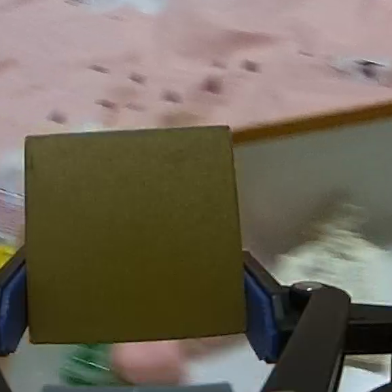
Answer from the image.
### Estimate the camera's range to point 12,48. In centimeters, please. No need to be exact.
Point 12,48 sits about 54 centimeters away.

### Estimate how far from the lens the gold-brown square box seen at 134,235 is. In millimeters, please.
It's about 121 millimeters away.

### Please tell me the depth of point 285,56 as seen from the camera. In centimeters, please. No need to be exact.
The depth is 43 centimeters.

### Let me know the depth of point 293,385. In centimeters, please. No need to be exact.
7 centimeters, roughly.

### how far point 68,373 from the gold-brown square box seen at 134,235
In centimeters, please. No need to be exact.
Close to 21 centimeters.

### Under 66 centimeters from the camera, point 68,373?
yes

